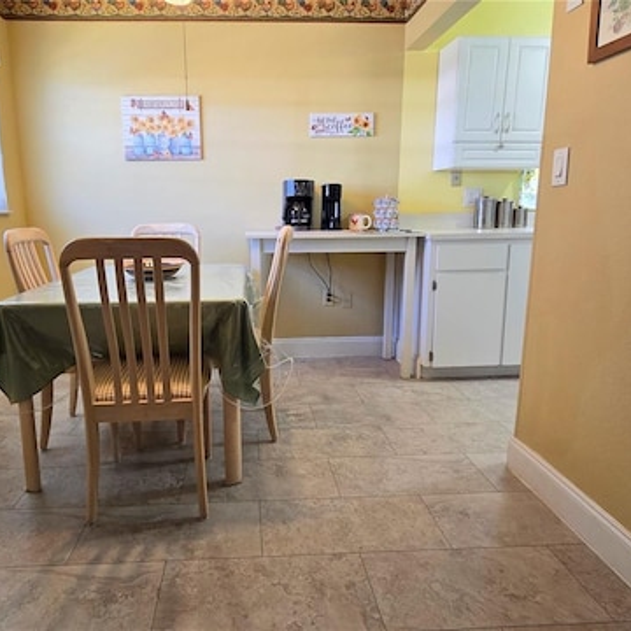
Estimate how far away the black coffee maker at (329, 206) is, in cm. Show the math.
Edges: (331, 182), (330, 230)
Real span ≈ 31.5 cm
Apparent span = √((331 - 330)² + (230 - 182)²) = 48 px
Focal length ≈ 510 px
Distance from the camera = focal length × real span / apparent span = 510 × 31.5 / 48 = 334.7 cm
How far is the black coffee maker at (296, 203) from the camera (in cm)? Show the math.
Edges: (298, 178), (297, 228)
Real span ≈ 33.1 cm
Apparent span = √((298 - 297)² + (228 - 178)²) = 50 px
Distance from the camera = focal length × real span / apparent span = 510 × 33.1 / 50 = 337.6 cm
